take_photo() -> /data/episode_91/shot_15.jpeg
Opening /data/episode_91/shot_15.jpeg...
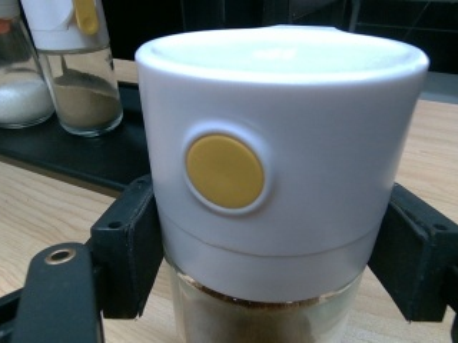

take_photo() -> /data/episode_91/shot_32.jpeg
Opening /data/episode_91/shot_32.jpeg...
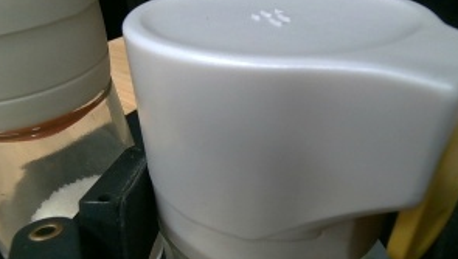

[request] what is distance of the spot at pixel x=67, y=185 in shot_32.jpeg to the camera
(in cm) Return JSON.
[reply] {"value_cm": 11.1}
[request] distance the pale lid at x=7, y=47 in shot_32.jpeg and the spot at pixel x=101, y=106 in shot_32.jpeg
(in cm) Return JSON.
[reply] {"value_cm": 3.5}
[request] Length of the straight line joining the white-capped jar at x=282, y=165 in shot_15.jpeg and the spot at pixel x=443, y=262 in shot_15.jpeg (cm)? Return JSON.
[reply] {"value_cm": 4.8}
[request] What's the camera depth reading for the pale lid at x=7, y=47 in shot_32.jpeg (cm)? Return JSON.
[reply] {"value_cm": 8.0}
